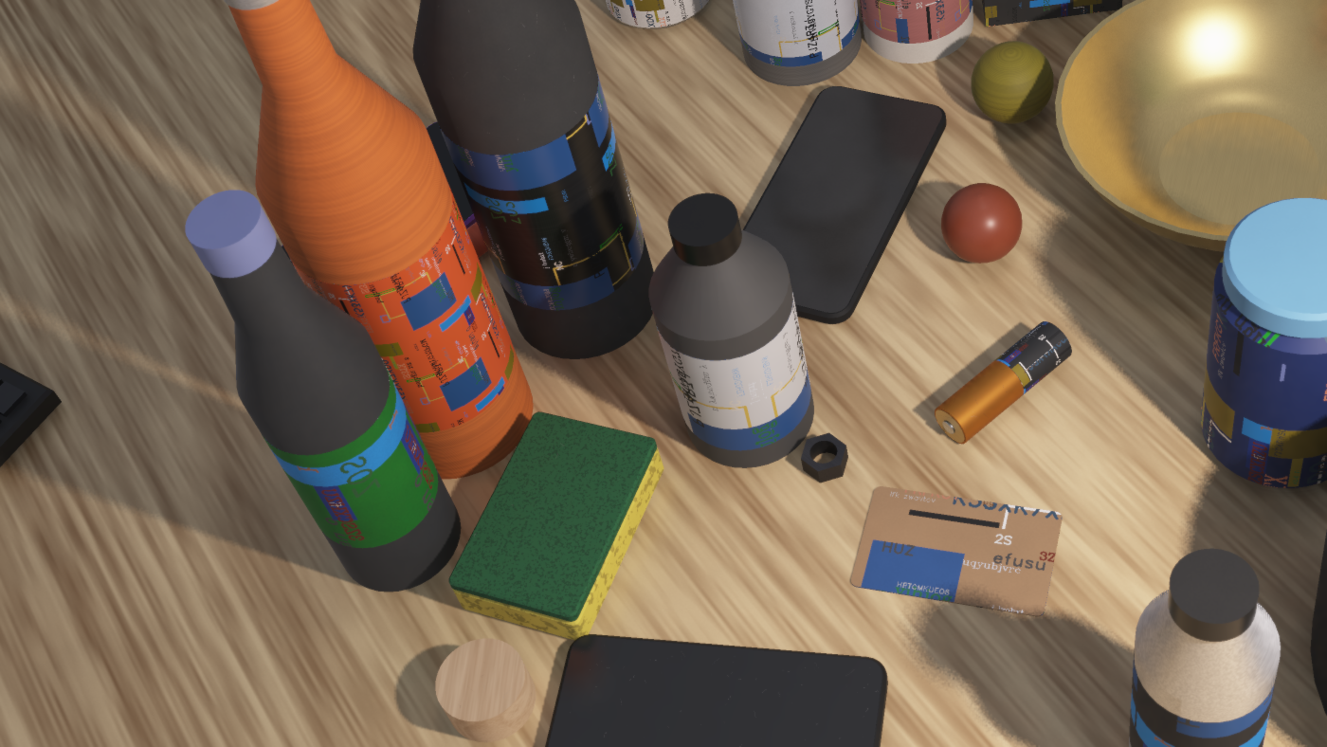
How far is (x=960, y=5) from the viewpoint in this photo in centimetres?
97.3

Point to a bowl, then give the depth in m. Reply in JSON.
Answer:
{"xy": [1199, 111], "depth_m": 0.929}

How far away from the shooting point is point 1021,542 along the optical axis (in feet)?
2.62

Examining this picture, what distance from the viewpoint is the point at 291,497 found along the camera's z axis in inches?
35.05

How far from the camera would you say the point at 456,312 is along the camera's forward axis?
0.80m

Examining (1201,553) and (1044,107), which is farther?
(1044,107)

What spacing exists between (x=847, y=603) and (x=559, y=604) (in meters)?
0.13

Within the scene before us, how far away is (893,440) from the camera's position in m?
0.85

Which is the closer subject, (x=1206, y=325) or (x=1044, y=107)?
(x=1206, y=325)

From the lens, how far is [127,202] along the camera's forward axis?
104.1 centimetres

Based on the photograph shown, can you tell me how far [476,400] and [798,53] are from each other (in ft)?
0.93

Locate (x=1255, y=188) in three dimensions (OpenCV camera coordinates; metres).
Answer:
(0.295, -0.092, 0.893)

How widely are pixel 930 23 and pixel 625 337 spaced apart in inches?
9.66

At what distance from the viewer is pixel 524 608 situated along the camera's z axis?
2.631ft

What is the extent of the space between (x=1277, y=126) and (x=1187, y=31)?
68mm

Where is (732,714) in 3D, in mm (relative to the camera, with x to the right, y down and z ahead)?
(29, 146, 767)

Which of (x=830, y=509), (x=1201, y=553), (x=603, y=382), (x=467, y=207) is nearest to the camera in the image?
(x=1201, y=553)

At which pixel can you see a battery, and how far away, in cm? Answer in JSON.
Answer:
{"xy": [1003, 382], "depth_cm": 83.1}

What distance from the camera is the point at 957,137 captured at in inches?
37.59
